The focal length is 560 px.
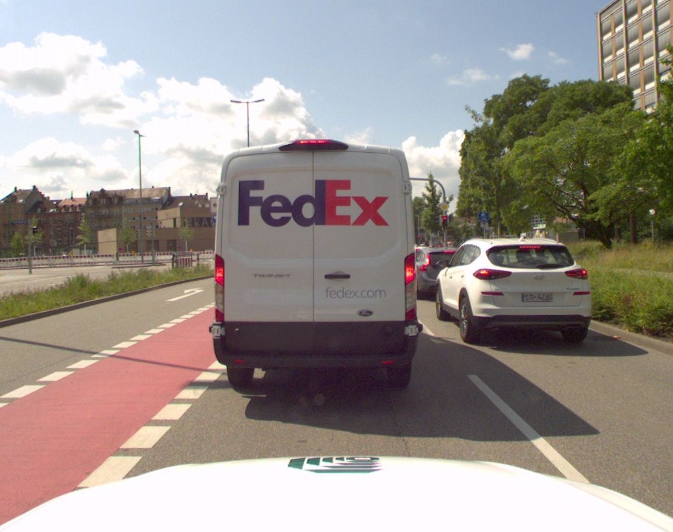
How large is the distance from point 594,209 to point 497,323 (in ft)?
93.8

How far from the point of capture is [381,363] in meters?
5.18

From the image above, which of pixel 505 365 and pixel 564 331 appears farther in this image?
pixel 564 331

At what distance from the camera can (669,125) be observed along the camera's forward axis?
683 inches

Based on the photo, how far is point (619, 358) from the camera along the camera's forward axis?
7528mm

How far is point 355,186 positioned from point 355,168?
17cm

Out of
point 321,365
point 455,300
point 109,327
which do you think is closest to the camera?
point 321,365

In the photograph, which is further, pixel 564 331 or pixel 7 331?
pixel 7 331

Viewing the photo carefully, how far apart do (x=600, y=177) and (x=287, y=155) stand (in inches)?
1114

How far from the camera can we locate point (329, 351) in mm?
5251

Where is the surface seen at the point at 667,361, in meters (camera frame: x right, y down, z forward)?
(4.26, 1.21, 7.36)

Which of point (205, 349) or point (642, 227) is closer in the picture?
point (205, 349)

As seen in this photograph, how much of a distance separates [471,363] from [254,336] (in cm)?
328

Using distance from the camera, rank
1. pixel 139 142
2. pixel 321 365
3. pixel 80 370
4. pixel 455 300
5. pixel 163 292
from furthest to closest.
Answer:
1. pixel 139 142
2. pixel 163 292
3. pixel 455 300
4. pixel 80 370
5. pixel 321 365

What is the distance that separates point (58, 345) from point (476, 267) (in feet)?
21.7

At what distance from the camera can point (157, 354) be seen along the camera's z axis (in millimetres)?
7969

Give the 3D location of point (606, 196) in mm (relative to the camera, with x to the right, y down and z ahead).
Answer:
(12948, -3343, 27059)

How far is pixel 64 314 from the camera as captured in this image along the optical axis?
12.8 m

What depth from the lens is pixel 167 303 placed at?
15.1 m

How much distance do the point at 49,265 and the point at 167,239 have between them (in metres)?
21.7

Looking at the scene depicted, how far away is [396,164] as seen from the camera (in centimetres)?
541

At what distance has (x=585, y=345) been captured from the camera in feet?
27.9

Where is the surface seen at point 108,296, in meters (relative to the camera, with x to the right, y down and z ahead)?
(-6.51, 0.84, 15.78)
